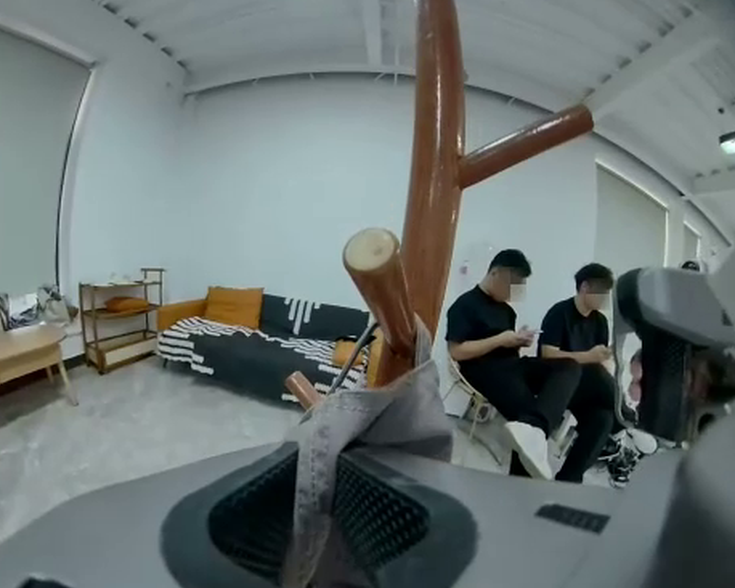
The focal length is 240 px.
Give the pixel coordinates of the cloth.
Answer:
[381,420]

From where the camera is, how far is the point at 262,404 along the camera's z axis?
1374 millimetres

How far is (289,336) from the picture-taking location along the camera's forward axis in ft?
5.92

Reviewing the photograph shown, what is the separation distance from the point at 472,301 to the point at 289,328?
1.37m

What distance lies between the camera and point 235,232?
1946 millimetres

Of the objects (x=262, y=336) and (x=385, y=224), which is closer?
(x=262, y=336)

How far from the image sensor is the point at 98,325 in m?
1.17

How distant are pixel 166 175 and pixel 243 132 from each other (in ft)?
2.87

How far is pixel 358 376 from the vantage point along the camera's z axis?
1.37 metres

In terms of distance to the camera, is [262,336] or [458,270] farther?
[458,270]

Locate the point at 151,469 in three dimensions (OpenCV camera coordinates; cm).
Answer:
(-90.2, 76.0, 60.6)

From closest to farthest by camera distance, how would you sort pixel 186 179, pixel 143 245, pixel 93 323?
1. pixel 93 323
2. pixel 143 245
3. pixel 186 179

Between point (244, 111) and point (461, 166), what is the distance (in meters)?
2.65

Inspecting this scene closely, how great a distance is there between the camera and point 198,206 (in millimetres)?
1906

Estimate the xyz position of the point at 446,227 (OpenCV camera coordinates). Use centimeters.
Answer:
(4.9, -4.0, 14.8)

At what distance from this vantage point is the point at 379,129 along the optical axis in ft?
6.20

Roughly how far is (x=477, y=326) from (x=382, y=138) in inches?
64.10

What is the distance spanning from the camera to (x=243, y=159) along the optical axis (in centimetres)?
188.9
